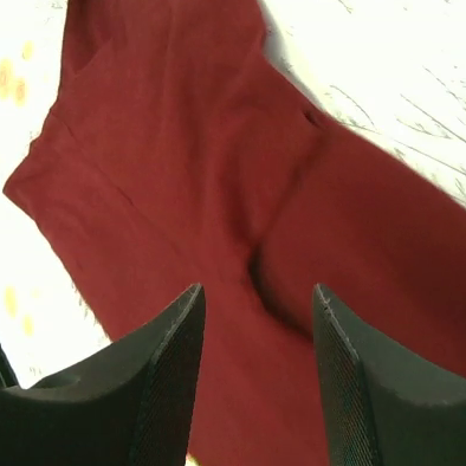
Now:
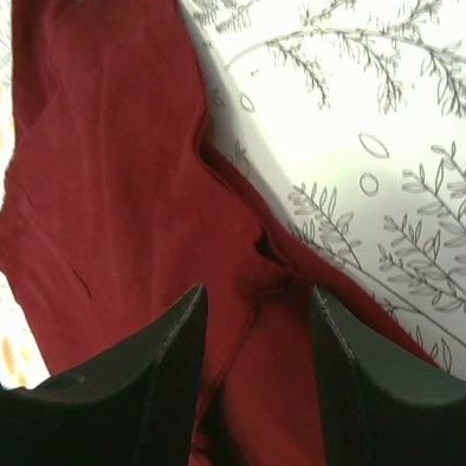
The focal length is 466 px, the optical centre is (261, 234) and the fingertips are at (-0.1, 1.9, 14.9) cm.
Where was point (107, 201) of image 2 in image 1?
[164, 118]
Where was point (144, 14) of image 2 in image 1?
out of view
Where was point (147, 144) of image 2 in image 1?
[210, 65]
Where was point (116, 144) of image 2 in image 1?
[177, 67]
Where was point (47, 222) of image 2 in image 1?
[89, 151]
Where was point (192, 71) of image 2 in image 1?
[248, 10]
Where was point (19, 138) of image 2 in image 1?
[66, 80]
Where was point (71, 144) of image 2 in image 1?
[125, 78]
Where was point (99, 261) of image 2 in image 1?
[147, 174]
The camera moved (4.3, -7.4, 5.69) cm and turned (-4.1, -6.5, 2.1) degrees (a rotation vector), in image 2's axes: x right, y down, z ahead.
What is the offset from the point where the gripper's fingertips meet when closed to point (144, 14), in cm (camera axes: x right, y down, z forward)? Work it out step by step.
Same point in image 1: out of view, so can't triangulate
Depth by eye: about 19.9 cm
Right of the camera = (x - centre x) * depth / focal length = (144 - 261) * 19.9 / 466 = -5.0 cm
Down from the camera = (y - centre y) * depth / focal length = (14 - 234) * 19.9 / 466 = -9.4 cm
From the fingertips = (right, down, depth) - fingertips = (-5.0, -9.4, 19.9) - (-0.1, 1.9, 14.9) = (-4.9, -11.3, 5.0) cm
Would closing now pinch that exact spot? no
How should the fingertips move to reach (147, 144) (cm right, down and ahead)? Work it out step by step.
Same point in image 1: (210, 65)
Lens distortion: small
Corrected for the turn = (210, 65) rotated by (4.1, 6.5, -2.1) degrees = (255, 29)
Parallax in y = 29 - 144 = -115 px
Pixels from centre = 29 - 234 = -205 px
Depth = (focal length * move down - pixels from centre * move ahead) / parallax = (466 * (-7.4) - (-205) * 5.69) / (-115) = (-3448.4 - (-1166.45)) / (-115) = -2281.95 / (-115) = 19.8 cm
Right of the camera = (x - centre x) * depth / focal length = (147 - 261) * 19.8 / 466 = -4.8 cm
Down from the camera = (y - centre y) * depth / focal length = (144 - 234) * 19.8 / 466 = -3.8 cm
From the fingertips = (right, down, depth) - fingertips = (-4.8, -3.8, 19.8) - (-0.1, 1.9, 14.9) = (-4.7, -5.7, 4.9) cm
Would closing now pinch that exact spot? no
